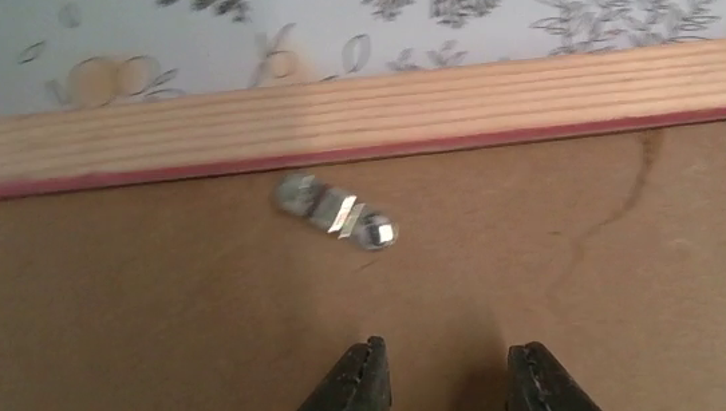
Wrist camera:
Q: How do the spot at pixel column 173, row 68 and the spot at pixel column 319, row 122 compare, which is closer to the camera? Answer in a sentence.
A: That's the spot at pixel column 319, row 122.
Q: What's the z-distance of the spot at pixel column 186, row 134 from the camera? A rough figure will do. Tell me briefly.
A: Depth: 0.12 meters.
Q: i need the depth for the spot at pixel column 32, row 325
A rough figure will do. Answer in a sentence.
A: It's about 0.12 meters away.
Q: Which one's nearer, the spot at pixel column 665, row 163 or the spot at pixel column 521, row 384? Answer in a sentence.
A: That would be the spot at pixel column 521, row 384.
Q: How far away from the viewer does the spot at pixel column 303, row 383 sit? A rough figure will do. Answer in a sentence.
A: It's about 0.11 meters away.
